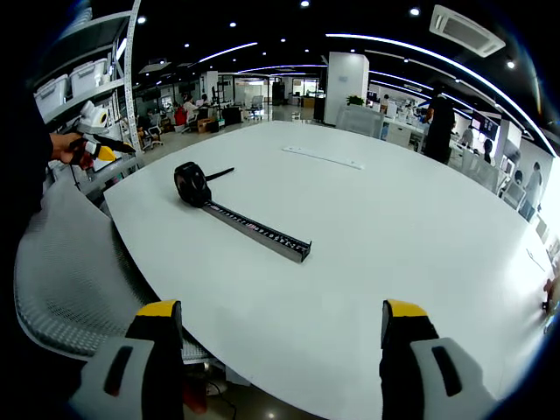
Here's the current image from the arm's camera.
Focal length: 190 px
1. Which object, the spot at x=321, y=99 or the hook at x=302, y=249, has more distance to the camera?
the spot at x=321, y=99
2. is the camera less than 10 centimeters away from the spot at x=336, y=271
no
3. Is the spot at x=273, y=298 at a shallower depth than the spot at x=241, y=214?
yes
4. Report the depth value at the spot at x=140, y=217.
32.8 centimeters
